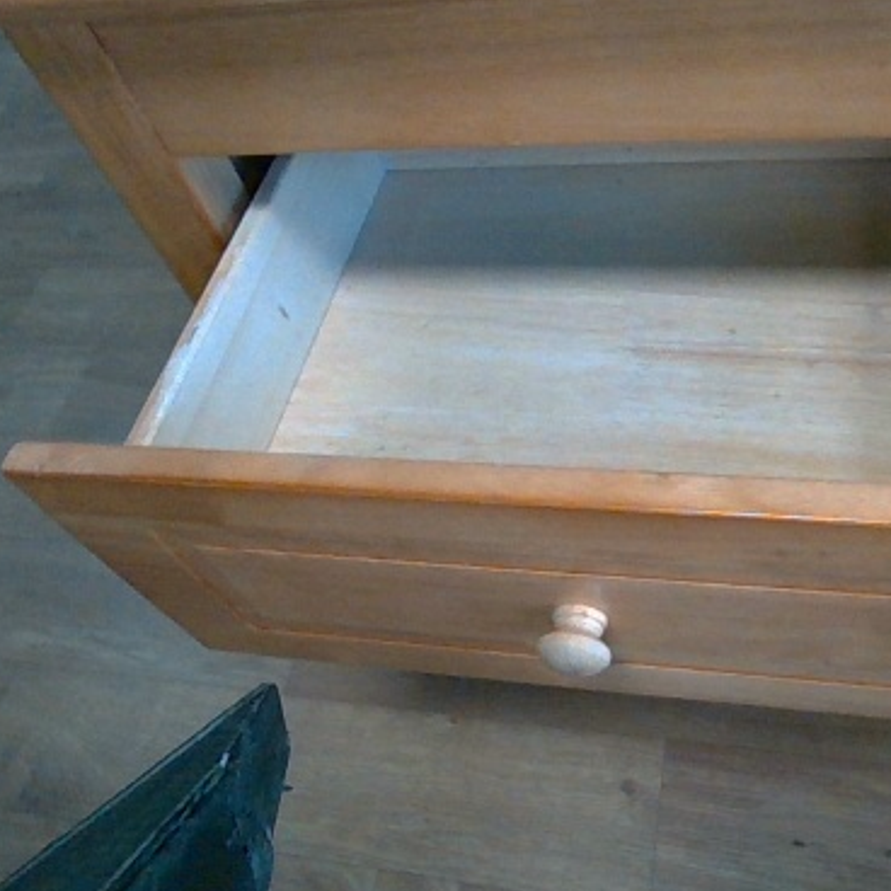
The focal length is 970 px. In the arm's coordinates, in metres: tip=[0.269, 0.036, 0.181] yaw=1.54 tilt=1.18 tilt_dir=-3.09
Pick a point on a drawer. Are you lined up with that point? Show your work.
Drawer: at (652, 516)
Spot straight below the gripper: below the image
Error right in the image ≈ -0.012 m
Error up in the image ≈ 0.114 m
Image right, in the arm's axes = (cos(yaw), sin(yaw)) = (cos(1.54), sin(1.54)) = (0.031, 1.000)
Image up, in the arm's axes = (-sin(yaw), cos(yaw)) = (-1.000, 0.031)
Move = error right · image right + error up · image up = -0.012 · (0.031, 1.000) + 0.114 · (-1.000, 0.031) = (-0.114, -0.008) m
Target = tip + move = (0.269, 0.036) + (-0.114, -0.008) = (0.155, 0.028) m
Distance to move = √((-0.114)² + (-0.008)²) = 0.114 m
Lined up (within 0.02 m)? 0.114 ≥ 0.02, so no
